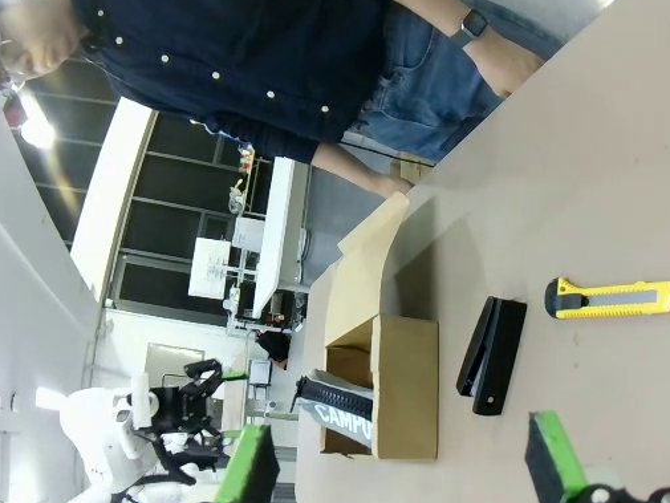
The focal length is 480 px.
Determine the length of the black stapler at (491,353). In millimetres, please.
118 mm
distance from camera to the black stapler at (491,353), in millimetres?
466 mm
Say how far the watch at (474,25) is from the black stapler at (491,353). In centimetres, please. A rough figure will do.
49 cm
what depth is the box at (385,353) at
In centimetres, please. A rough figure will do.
59 cm
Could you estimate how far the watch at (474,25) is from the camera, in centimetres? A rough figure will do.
63 cm
